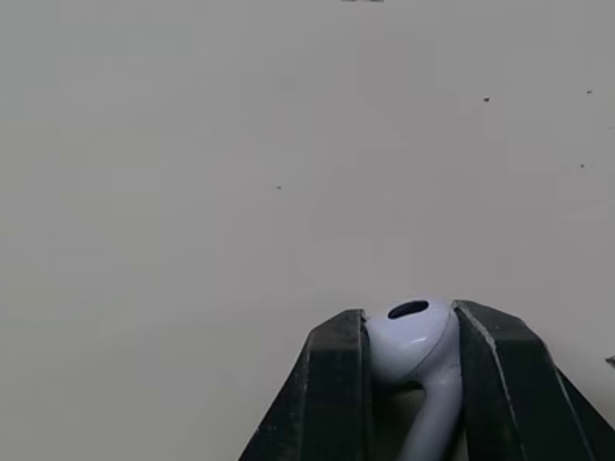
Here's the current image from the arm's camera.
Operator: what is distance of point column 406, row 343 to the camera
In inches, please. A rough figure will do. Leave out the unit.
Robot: 3
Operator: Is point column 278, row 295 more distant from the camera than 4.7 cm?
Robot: Yep.
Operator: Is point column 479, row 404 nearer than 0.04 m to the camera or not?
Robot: Nope.
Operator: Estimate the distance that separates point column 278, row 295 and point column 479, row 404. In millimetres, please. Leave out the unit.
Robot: 41
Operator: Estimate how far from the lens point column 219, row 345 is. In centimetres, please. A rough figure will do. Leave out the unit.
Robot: 10
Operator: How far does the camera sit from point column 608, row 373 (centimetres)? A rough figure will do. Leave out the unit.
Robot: 9
